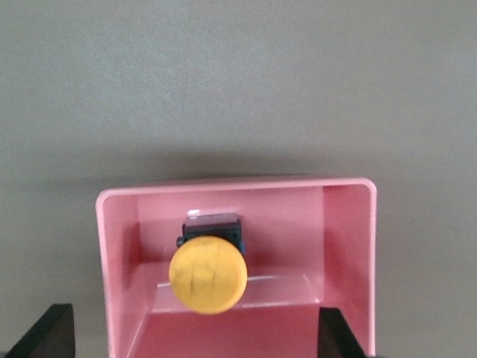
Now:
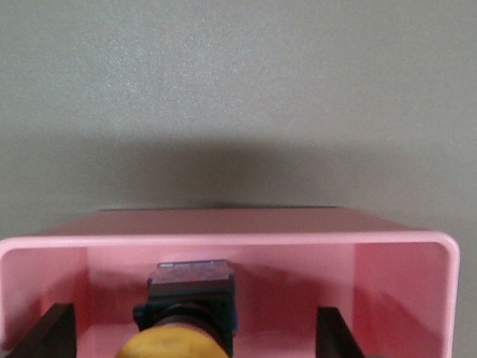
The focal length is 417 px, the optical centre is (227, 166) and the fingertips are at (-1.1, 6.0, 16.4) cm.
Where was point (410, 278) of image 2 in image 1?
[351, 216]
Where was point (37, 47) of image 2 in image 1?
[99, 70]
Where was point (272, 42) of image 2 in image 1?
[260, 61]
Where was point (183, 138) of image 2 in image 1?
[201, 130]
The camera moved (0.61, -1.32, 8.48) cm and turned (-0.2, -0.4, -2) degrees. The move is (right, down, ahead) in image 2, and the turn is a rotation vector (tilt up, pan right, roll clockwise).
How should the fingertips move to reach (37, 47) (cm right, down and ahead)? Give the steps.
In image 1: (99, 70)
Lens distortion: small
With the camera's turn undone = (99, 70) rotated by (0.2, 0.4, 2) degrees = (106, 64)
Disparity in x = 106 - 37 = 69 px
Pixels from centre = 106 - 227 = -121 px
Depth = (focal length * move right - pixels from centre * move ahead) / disparity = (417 * 0.61 - (-121) * 8.48) / 69 = (254.37 - (-1026.08)) / 69 = 1280.45 / 69 = 18.6 cm
Right of the camera = (x - centre x) * depth / focal length = (37 - 227) * 18.6 / 417 = -8.5 cm
Down from the camera = (y - centre y) * depth / focal length = (47 - 166) * 18.6 / 417 = -5.3 cm
From the fingertips = (right, down, depth) - fingertips = (-8.5, -5.3, 18.6) - (-1.1, 6.0, 16.4) = (-7.4, -11.3, 2.2) cm
Would closing now pinch that exact spot? no
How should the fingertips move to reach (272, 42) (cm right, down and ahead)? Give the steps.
In image 1: (260, 61)
Lens distortion: small
With the camera's turn undone = (260, 61) rotated by (0.2, 0.4, 2) degrees = (267, 61)
Disparity in y = 61 - 42 = 19 px
Pixels from centre = 61 - 166 = -105 px
Depth = (focal length * move down - pixels from centre * move ahead) / disparity = (417 * (-1.32) - (-105) * 8.48) / 19 = (-550.44 - (-890.4)) / 19 = 339.96 / 19 = 17.9 cm
Right of the camera = (x - centre x) * depth / focal length = (272 - 227) * 17.9 / 417 = 1.9 cm
Down from the camera = (y - centre y) * depth / focal length = (42 - 166) * 17.9 / 417 = -5.3 cm
From the fingertips = (right, down, depth) - fingertips = (1.9, -5.3, 17.9) - (-1.1, 6.0, 16.4) = (3.0, -11.3, 1.5) cm
Would closing now pinch that exact spot? no
